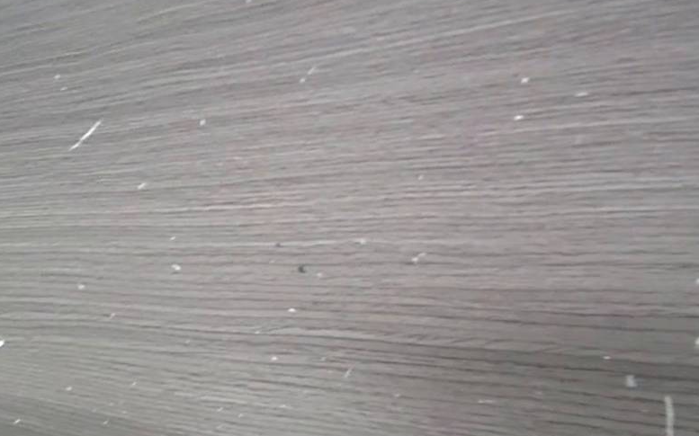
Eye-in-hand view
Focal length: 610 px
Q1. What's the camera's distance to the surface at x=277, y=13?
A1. around 315 mm

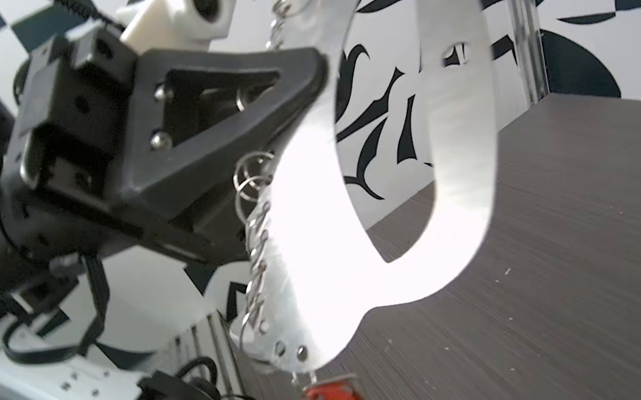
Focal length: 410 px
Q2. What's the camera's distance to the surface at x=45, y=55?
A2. around 157 mm

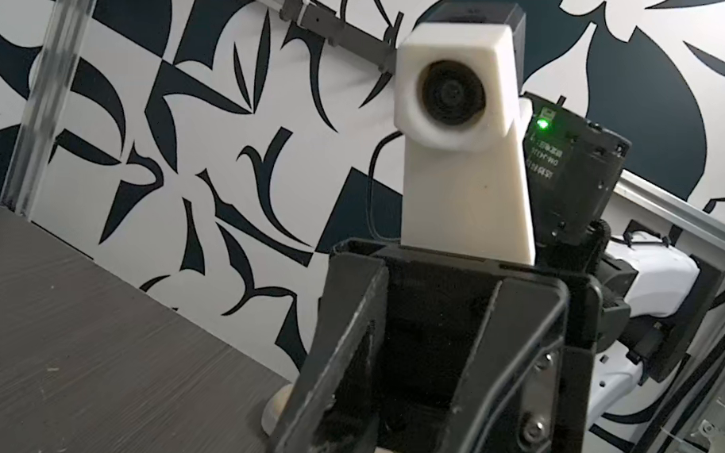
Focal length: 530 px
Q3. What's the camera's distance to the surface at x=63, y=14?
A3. around 829 mm

